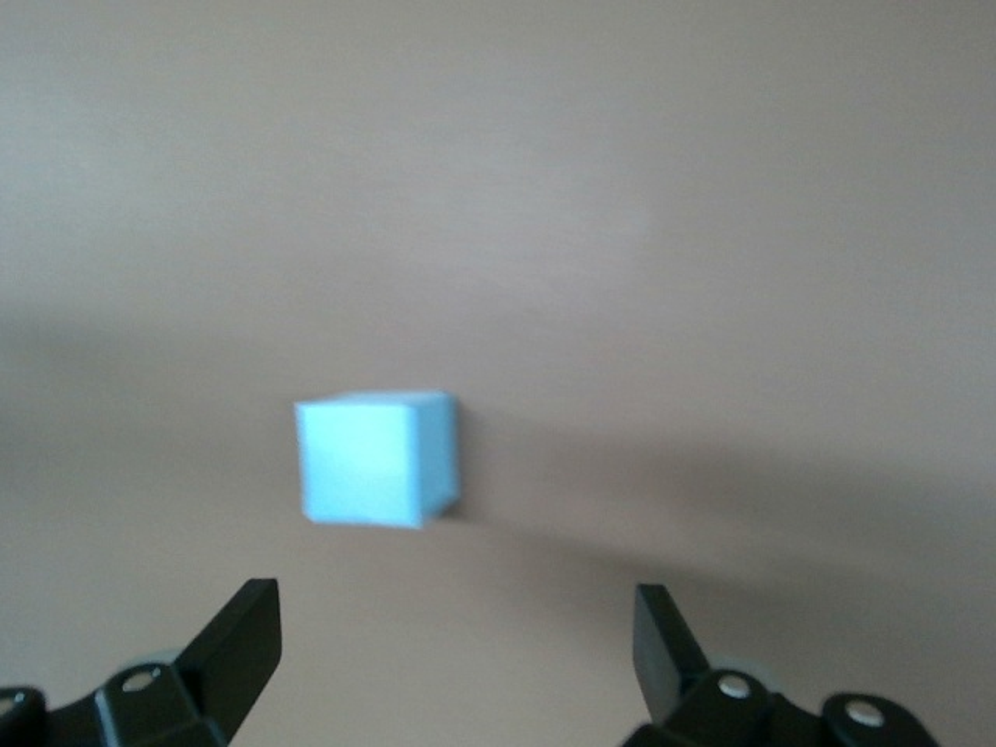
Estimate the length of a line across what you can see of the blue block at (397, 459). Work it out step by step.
True size ~ 8.8 cm
Edge pixels: (300, 464), (460, 457)
Size in the image = sqrt((460 - 300)**2 + (464 - 457)**2) = 160 px
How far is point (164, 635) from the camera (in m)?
0.405
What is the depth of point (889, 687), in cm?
30.6
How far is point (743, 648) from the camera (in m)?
0.321
